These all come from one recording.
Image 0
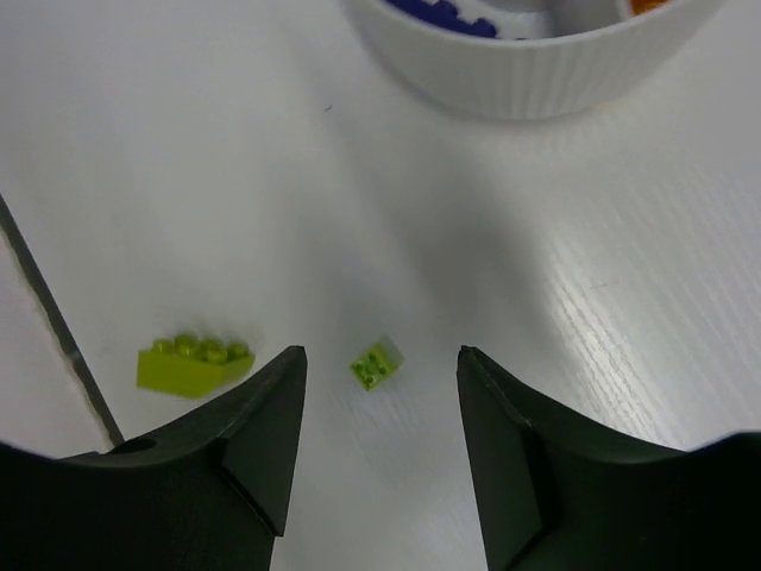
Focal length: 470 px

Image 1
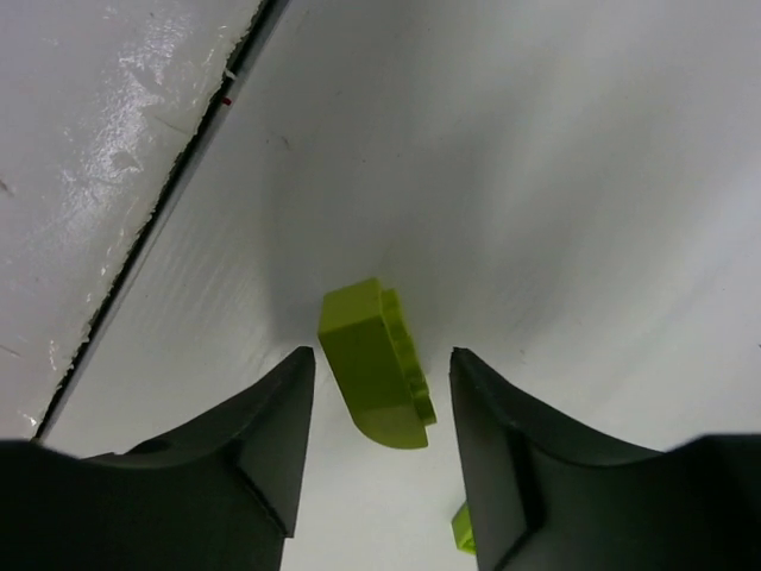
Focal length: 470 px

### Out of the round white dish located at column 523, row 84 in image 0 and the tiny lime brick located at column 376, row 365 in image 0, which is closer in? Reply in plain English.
The round white dish is nearer.

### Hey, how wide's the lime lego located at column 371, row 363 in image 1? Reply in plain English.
0.025 m, roughly.

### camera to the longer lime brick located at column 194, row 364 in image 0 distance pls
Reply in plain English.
That's 0.222 m.

